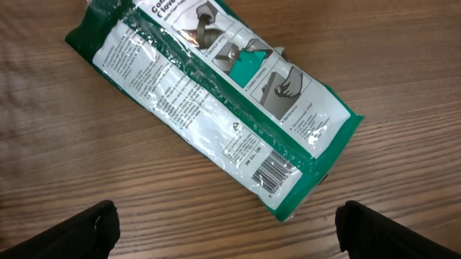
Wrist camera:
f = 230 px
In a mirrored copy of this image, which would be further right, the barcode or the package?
The package
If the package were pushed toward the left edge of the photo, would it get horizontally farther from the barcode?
Yes
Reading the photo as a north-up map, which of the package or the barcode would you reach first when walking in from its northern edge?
The package
